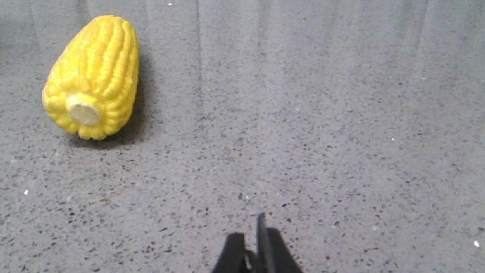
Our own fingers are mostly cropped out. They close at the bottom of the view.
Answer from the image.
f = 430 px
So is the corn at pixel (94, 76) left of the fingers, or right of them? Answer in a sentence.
In this image, the corn at pixel (94, 76) sits on the gripper's left.
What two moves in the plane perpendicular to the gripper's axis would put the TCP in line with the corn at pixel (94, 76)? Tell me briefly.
You'd move 3.6 in to the left and 0.8 in up.
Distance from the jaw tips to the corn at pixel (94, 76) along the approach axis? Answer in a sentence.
Projected onto the approach axis, the distance from the fingertips to the corn at pixel (94, 76) comes to 5.9 in.
